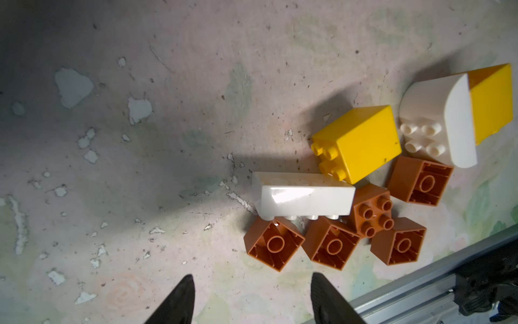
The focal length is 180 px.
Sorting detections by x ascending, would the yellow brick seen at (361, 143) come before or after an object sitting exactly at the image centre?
after
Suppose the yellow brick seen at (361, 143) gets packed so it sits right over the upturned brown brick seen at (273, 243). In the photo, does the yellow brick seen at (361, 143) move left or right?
left
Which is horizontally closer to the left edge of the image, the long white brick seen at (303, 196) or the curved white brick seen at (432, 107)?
the long white brick
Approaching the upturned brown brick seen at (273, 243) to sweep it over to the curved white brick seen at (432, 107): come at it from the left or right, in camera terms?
left
